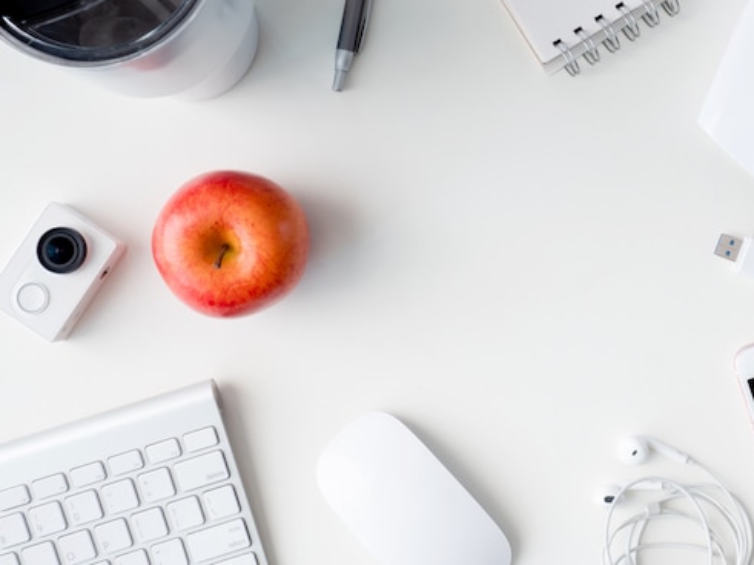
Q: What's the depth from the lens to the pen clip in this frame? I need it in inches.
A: about 29.2 inches
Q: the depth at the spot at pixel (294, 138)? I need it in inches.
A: about 29.3 inches
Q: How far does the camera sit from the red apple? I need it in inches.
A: about 27.9 inches
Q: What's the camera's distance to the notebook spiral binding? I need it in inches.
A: about 29.4 inches
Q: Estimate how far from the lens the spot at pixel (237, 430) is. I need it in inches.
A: about 29.4 inches
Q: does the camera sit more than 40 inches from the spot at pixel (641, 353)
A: no
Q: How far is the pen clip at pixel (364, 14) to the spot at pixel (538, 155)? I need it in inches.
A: about 4.6 inches
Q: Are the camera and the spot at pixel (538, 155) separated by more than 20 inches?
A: yes
